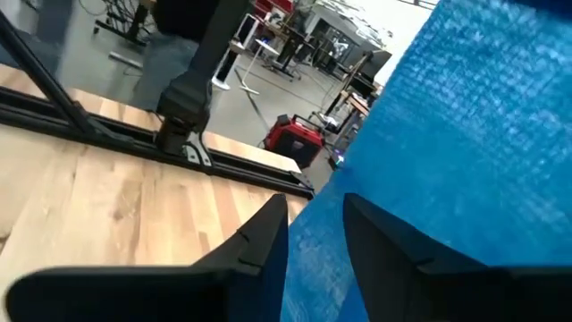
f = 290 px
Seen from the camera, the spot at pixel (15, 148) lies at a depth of 40.0 centimeters.
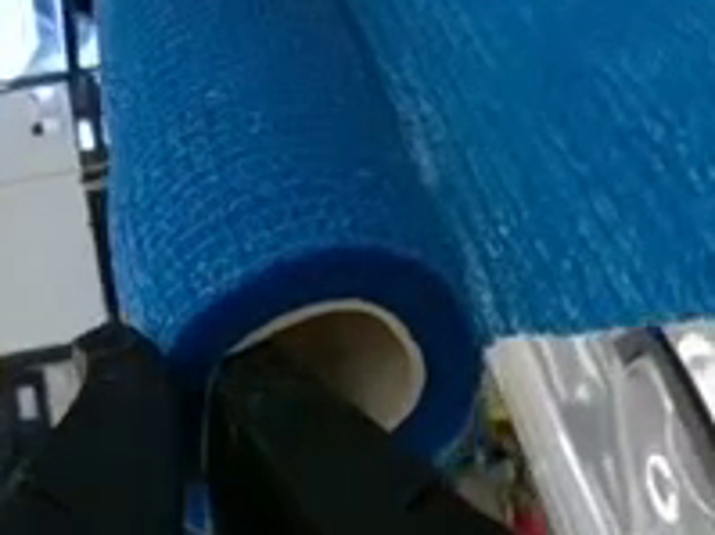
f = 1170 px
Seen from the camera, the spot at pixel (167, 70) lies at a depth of 13.1 centimeters.
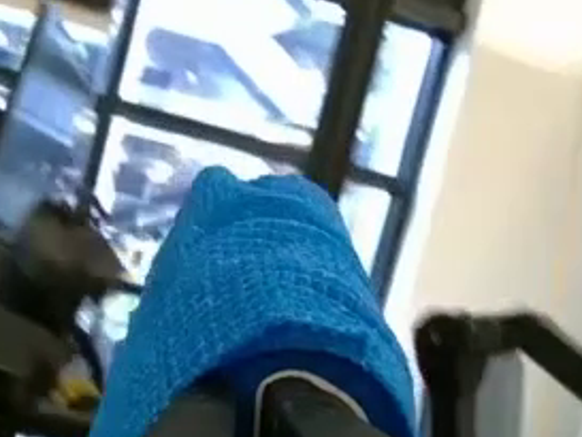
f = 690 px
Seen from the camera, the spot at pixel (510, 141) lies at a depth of 315.8 centimeters.
